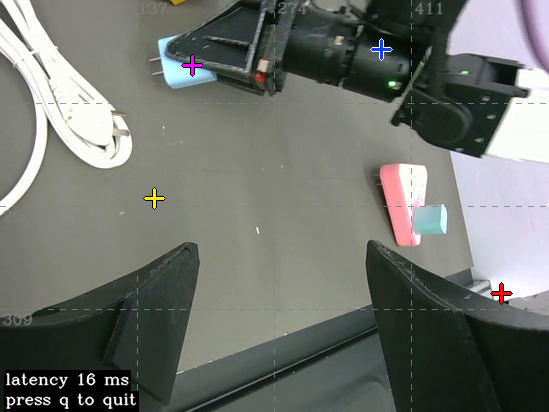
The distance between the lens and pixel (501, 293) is 732 mm.
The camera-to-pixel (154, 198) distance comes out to 305 mm.
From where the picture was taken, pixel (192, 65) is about 297 mm away.
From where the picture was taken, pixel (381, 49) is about 261 mm away.
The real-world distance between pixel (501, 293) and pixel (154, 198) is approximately 766 mm.
